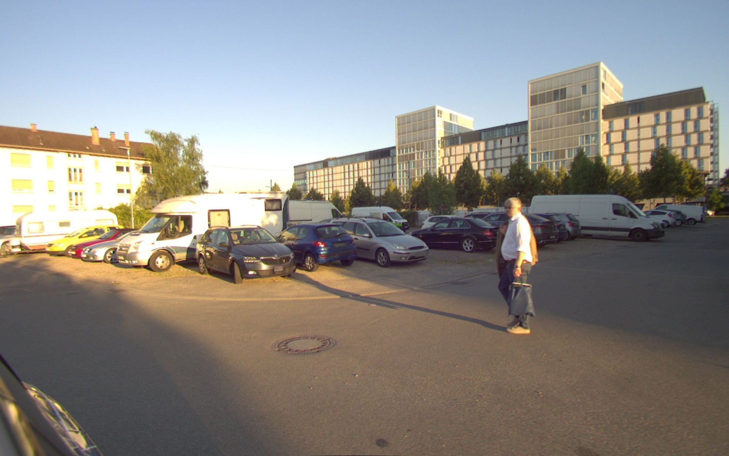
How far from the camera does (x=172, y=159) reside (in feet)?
147

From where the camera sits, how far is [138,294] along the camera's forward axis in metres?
8.82

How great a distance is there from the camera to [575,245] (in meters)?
17.4

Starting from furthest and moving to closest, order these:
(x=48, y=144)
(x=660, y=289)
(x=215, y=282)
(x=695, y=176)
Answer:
(x=695, y=176), (x=48, y=144), (x=215, y=282), (x=660, y=289)

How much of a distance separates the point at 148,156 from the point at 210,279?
4063 centimetres

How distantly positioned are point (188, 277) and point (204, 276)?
60 centimetres

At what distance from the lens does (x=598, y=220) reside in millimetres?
21648

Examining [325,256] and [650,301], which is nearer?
[650,301]

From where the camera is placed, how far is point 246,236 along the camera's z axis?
1064cm

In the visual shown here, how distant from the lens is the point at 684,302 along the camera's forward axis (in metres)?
6.28

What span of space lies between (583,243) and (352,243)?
41.8 feet

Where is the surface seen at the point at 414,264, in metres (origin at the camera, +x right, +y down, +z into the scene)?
(1.84, 1.23, 12.65)

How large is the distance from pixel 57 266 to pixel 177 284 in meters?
9.57

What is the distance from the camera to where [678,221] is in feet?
113

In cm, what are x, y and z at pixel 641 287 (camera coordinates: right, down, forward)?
(575, 120, 770)

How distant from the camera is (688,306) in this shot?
19.7ft

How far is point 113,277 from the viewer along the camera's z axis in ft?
38.5

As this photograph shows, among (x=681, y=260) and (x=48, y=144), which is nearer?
(x=681, y=260)

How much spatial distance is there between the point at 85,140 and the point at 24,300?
169 ft

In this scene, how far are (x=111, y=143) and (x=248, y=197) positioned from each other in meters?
47.4

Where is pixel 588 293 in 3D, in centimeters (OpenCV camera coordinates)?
(442, 125, 728)

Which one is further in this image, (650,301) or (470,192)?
(470,192)

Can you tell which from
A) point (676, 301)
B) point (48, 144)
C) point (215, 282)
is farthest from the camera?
point (48, 144)
